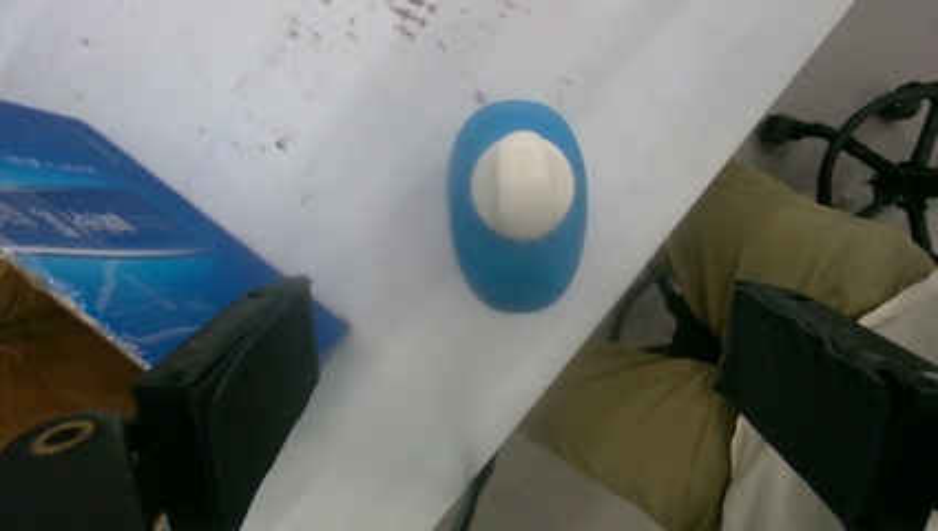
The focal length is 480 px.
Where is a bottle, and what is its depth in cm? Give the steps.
Location: (514, 271)
Edge pixels: (517, 100), (517, 310)
Span in pixels = 310 - 100 = 210 px
Real span: about 8.0 cm
Distance = focal length * real span / span in pixels = 480 * 8.0 / 210 = 18.3 cm
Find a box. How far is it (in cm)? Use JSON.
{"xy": [105, 251], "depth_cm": 22.4}
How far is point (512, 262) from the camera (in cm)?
17.0
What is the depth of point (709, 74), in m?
0.326
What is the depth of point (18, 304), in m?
0.275
